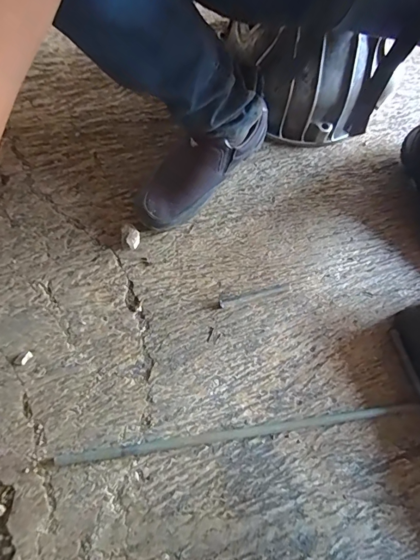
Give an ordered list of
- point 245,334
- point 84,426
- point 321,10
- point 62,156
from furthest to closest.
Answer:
point 62,156
point 245,334
point 84,426
point 321,10

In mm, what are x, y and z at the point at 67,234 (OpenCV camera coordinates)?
(-217, -69, 559)

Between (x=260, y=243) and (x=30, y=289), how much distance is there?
353 mm

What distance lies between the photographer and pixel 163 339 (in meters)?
0.52

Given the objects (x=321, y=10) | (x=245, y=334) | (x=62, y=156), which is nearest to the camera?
(x=321, y=10)

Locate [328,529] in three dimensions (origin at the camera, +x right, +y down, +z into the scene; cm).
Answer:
(15.4, 32.5, 47.9)

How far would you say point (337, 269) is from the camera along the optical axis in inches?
23.42

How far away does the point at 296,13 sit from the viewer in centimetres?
43.2

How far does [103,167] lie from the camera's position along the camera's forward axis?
60.0 centimetres

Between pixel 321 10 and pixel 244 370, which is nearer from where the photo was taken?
pixel 321 10

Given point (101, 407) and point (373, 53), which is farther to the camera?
point (373, 53)

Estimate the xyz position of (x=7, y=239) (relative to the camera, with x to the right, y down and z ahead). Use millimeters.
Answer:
(-302, -61, 547)

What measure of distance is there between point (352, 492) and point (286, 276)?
0.31m

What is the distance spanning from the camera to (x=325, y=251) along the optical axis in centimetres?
60.3

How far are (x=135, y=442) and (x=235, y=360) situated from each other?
0.568ft

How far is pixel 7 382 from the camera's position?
1.598 ft

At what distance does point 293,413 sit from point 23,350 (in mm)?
382

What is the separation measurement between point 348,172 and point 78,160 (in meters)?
0.46

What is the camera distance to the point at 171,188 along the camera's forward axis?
1.781 feet

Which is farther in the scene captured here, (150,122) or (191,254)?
(150,122)

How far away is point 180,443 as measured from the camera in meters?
0.49

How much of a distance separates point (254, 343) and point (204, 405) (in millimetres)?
113

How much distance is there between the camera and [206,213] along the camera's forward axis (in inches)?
23.47
